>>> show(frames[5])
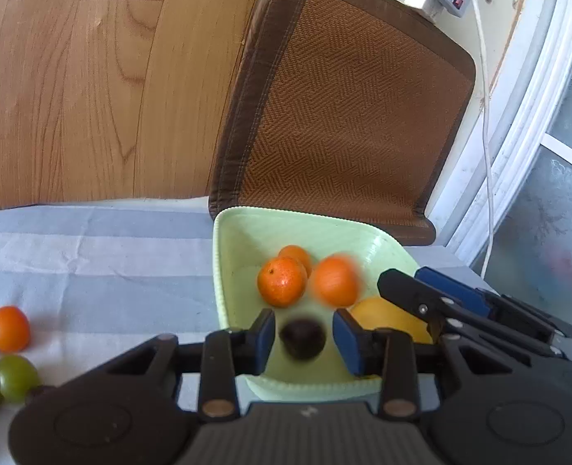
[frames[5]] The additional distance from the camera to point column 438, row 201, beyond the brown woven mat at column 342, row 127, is 19.1cm.
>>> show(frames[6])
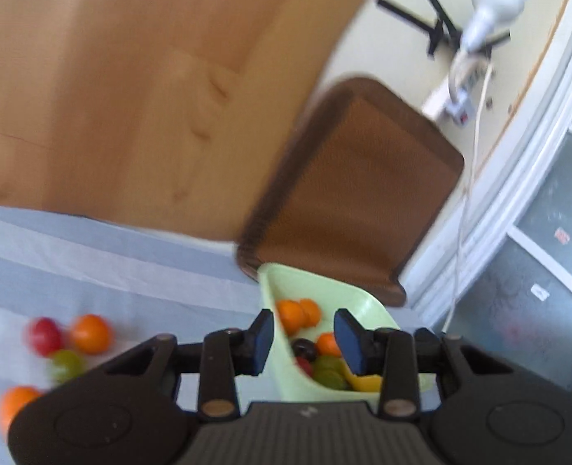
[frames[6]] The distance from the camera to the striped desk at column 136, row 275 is 29.0cm.
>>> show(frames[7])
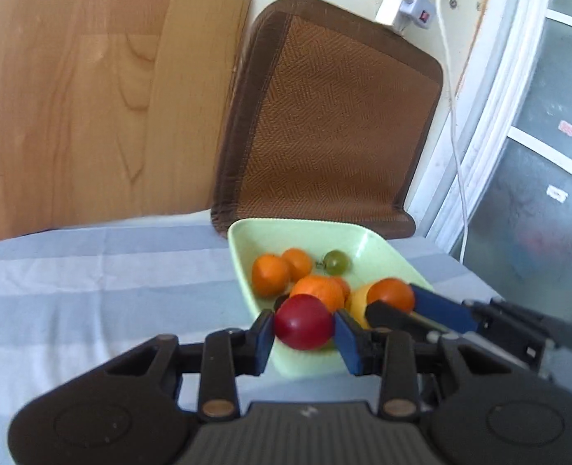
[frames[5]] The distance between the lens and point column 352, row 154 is 38.5cm.
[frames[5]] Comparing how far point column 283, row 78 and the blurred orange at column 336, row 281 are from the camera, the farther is point column 283, row 78.
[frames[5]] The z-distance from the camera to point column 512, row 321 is 14.3cm.
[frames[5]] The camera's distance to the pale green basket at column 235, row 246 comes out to 25.3cm.
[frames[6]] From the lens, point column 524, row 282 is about 45.7cm away.
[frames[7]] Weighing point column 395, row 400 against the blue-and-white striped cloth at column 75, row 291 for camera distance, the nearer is point column 395, row 400.
